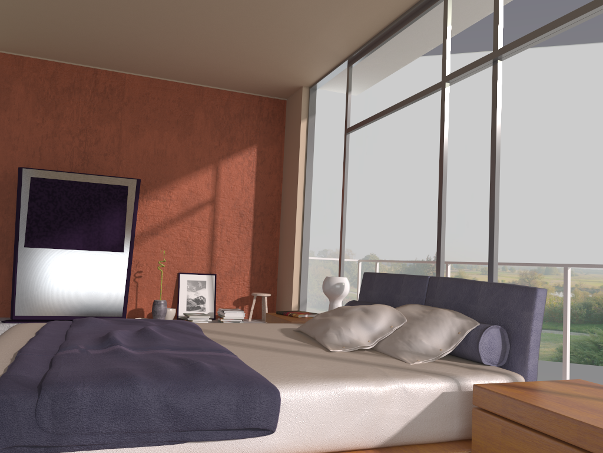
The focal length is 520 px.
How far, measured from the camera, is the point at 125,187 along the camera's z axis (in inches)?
226

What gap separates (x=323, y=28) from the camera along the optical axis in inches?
189

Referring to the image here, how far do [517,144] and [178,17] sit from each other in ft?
64.3

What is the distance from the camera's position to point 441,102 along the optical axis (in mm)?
3868

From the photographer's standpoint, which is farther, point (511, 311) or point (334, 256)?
point (334, 256)

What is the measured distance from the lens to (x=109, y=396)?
160 centimetres

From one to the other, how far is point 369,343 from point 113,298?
148 inches

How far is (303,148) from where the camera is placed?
6.35 meters

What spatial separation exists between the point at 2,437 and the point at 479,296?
2178 millimetres

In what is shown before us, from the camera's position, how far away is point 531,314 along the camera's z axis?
2383 millimetres

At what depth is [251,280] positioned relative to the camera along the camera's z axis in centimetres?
663

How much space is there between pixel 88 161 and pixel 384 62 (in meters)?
3.50

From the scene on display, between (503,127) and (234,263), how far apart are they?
18.3 meters

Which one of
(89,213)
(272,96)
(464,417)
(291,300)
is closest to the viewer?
(464,417)

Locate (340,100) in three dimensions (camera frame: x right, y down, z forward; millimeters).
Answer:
(1776, -5789, 24046)

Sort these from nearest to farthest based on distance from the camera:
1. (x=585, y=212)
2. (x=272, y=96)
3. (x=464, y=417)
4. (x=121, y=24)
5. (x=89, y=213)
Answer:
(x=464, y=417) < (x=121, y=24) < (x=89, y=213) < (x=272, y=96) < (x=585, y=212)

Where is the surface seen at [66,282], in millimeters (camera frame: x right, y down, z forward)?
(-2442, 578, 5420)

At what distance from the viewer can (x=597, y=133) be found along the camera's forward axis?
812 inches

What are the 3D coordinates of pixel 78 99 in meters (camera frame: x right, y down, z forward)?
(-2.55, -1.45, 5.98)

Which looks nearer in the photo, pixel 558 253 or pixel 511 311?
pixel 511 311

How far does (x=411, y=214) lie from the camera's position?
22.6 meters

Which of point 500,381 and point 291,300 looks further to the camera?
point 291,300

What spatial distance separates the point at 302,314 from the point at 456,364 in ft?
6.56
